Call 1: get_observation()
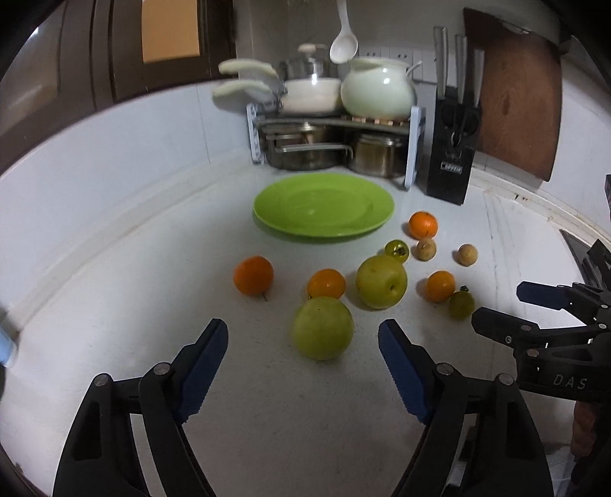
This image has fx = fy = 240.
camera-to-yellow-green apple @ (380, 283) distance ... 189 mm
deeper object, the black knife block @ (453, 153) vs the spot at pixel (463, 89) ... The black knife block @ (453, 153)
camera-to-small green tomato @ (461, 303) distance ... 184 mm
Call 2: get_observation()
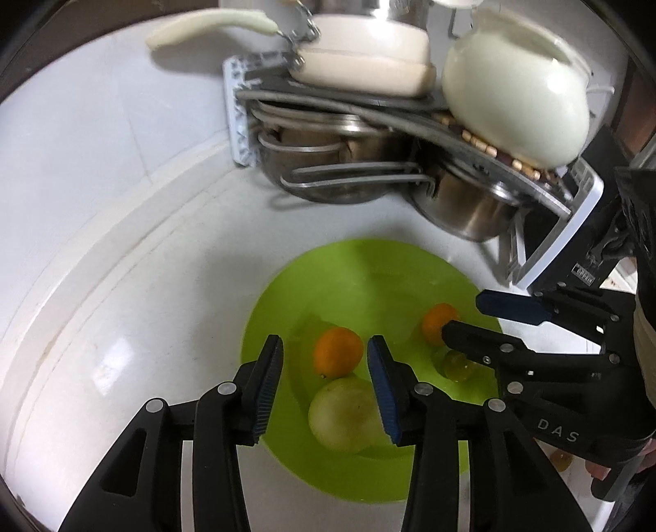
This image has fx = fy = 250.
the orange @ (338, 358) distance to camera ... 156 mm
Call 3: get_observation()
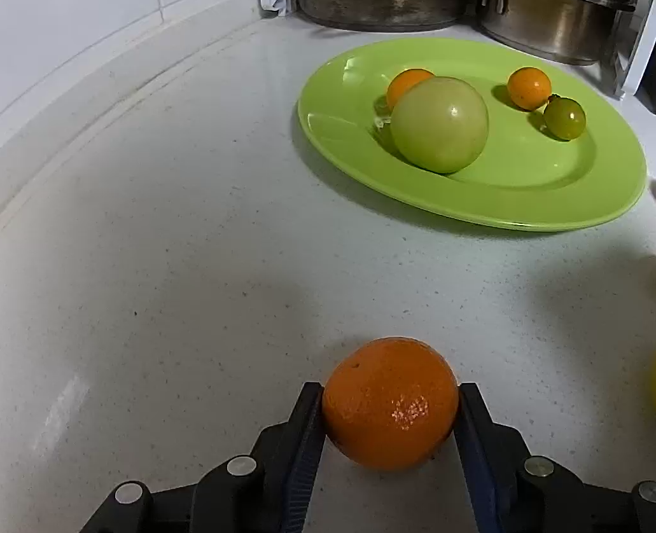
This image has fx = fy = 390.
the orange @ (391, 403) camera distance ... 94 mm
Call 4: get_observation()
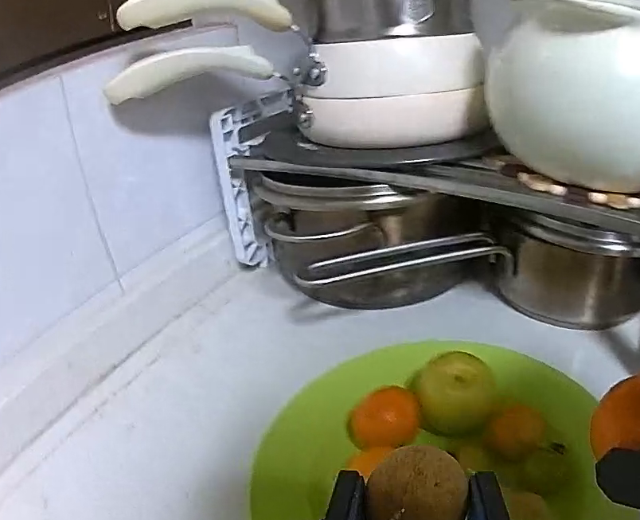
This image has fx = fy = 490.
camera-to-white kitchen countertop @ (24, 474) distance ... 305 mm
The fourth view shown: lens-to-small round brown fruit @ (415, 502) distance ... 97 mm
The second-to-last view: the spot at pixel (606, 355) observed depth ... 129 mm
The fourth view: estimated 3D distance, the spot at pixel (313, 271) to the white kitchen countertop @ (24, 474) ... 275 mm
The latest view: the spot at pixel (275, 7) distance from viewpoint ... 339 mm
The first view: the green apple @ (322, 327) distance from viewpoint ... 161 mm
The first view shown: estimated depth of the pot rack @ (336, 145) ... 462 mm
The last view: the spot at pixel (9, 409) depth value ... 317 mm
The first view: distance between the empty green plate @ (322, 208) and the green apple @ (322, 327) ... 239 mm
